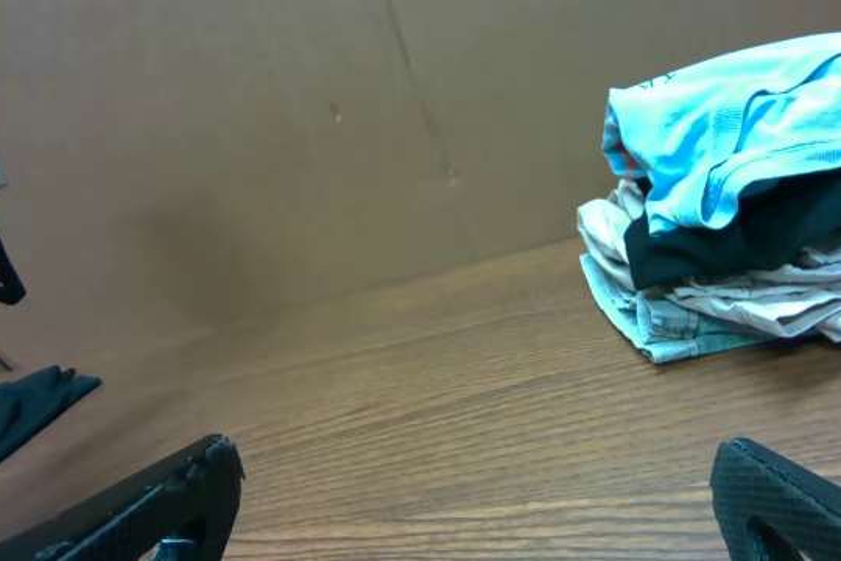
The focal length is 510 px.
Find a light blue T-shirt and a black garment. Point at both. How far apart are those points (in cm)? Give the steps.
Light blue T-shirt: at (731, 125), depth ≈ 31.7 cm
Black garment: at (816, 203), depth ≈ 28.8 cm
Difference in the image plane ≈ 6.4 cm
Depth difference = 31.7 − 28.8 = 2.9 cm
Distance = √(difference in the image plane² + depth difference²) = √(6.4² + 2.9²) = 7.0 cm
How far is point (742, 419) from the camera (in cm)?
30.9
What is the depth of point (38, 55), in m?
0.56
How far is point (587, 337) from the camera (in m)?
0.43
